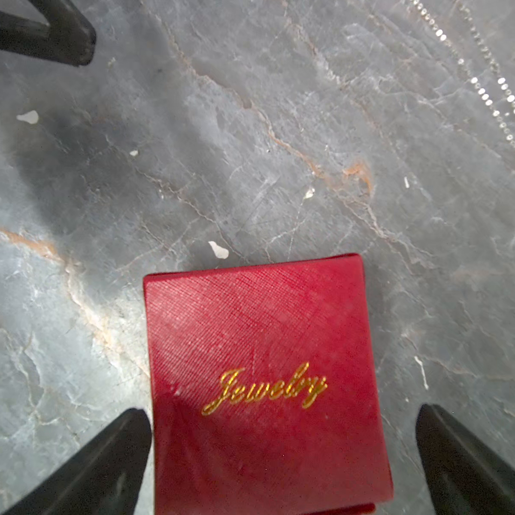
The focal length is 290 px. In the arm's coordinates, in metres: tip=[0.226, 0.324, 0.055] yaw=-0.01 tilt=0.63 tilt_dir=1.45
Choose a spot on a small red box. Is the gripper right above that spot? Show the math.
Small red box: pixel (266, 383)
Going straight down, the gripper lands at: (282, 411)
Offset right in the picture ≈ -0.006 m
Offset up in the picture ≈ 0.009 m
Picture right, in the arm's axes = (cos(yaw), sin(yaw)) = (cos(-0.01), sin(-0.01)) = (1.000, -0.010)
Picture up, in the arm's axes = (-sin(yaw), cos(yaw)) = (0.010, 1.000)
Move = offset right × picture right + offset up × picture up = -0.006 × (1.000, -0.010) + 0.009 × (0.010, 1.000) = (-0.006, 0.009) m
New position = tip + move = (0.226, 0.324) + (-0.006, 0.009) = (0.220, 0.333) m
Length of the move = √((-0.006)² + 0.009²) = 0.011 m
Lined up (within 0.02 m)? 0.011 < 0.02, so yes
